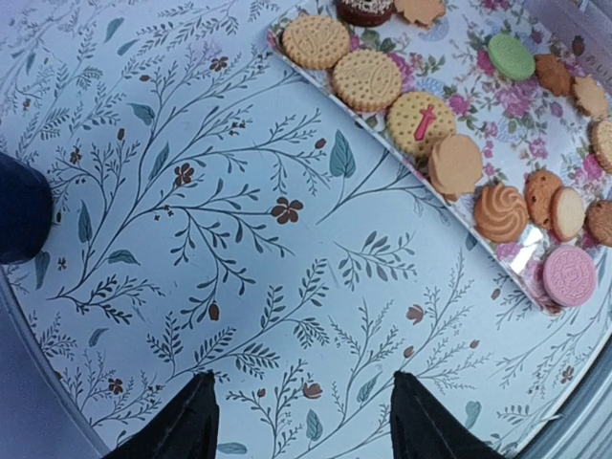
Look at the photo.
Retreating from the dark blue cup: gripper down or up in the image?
down
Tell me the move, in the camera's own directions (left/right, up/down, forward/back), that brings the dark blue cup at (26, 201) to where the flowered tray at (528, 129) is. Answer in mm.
right 376, then up 55, then forward 21
